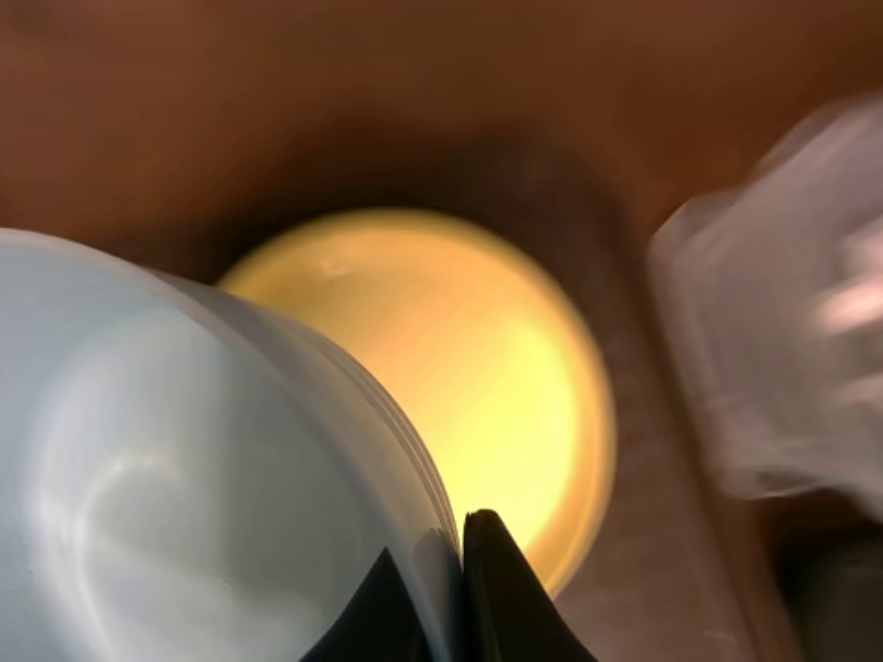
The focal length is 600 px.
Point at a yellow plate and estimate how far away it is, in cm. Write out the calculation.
Pixel: (422, 293)
Edges: (324, 219), (604, 504)
Span in pixels = sqrt((604 - 324)^2 + (504 - 219)^2) = 400 px
Physical span ≈ 18.6 cm
Depth = focal length * physical span / span in pixels = 600 * 18.6 / 400 = 27.9 cm
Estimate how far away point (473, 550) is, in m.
0.078
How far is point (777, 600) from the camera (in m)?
0.272
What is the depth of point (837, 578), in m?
0.276
